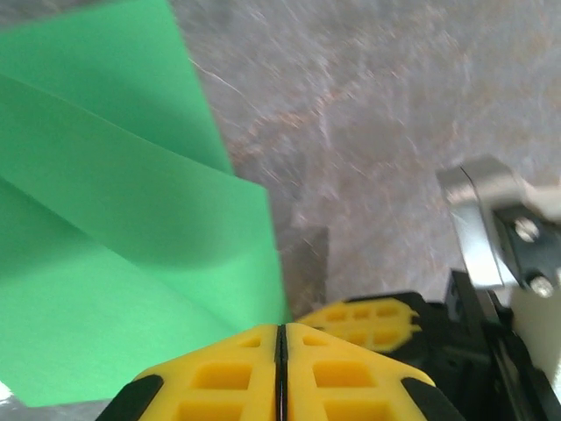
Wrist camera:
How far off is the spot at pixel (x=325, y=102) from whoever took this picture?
158 millimeters.
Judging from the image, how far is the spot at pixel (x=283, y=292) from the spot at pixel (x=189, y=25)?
119 millimeters.
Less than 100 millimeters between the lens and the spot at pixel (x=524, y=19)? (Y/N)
N.
